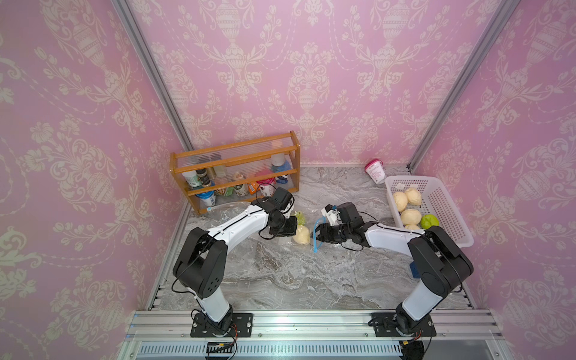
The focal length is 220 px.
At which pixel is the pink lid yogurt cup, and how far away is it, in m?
(375, 168), 1.126 m
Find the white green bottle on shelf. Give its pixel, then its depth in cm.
(191, 177), 89.9 cm
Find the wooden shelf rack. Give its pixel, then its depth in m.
(213, 176), 0.954 m
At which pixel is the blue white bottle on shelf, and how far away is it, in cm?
(280, 163), 101.7 cm
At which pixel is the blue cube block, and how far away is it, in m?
(418, 273), 0.508 m
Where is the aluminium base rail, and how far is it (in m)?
(347, 329), 0.744 m
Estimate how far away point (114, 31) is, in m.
0.696
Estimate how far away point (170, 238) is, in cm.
100.4
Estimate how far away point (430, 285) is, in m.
0.491
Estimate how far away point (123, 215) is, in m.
0.728
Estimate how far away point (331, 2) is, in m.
0.706
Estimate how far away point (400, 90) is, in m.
0.922
